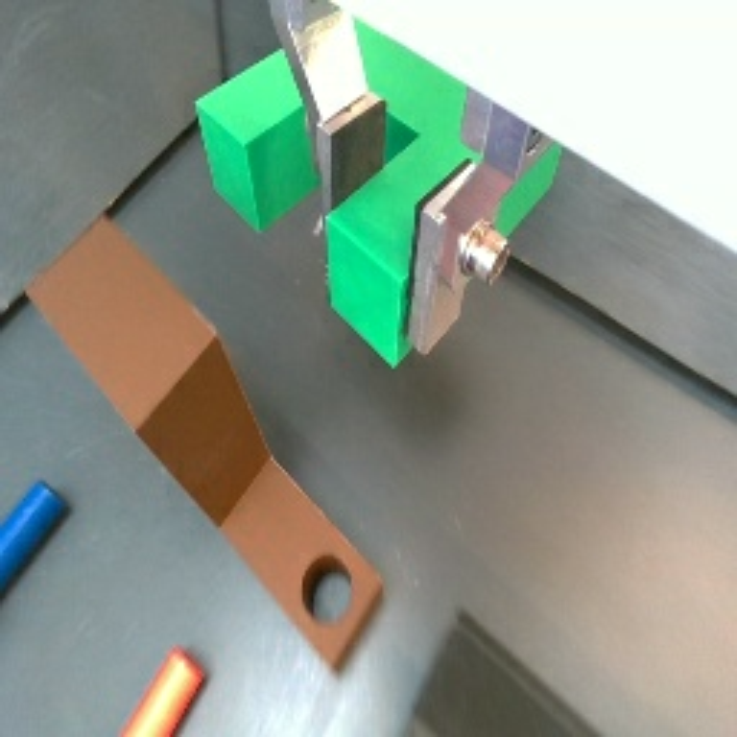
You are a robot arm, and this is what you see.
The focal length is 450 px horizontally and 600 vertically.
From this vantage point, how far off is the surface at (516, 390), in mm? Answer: 232
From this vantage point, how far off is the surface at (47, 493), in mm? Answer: 204
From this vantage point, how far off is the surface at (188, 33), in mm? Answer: 312
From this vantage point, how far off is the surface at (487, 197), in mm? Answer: 115
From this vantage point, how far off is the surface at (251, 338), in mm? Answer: 252
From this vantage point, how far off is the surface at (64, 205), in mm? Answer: 272
